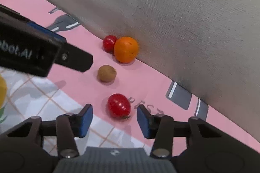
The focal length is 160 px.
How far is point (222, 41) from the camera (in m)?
0.195
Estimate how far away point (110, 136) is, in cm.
18.6
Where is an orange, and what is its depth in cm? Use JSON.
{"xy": [126, 49], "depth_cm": 25.5}
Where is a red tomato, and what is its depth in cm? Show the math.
Location: (119, 106)
Opposite edges: (118, 93), (118, 119)
Apparent size = 119 - 93 = 26 px
Physical size ~ 3.5 cm
Distance from the camera = focal length * physical size / apparent size = 160 * 3.5 / 26 = 21.5 cm
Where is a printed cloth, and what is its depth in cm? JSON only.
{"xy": [38, 12], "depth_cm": 30.0}
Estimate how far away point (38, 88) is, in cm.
21.1
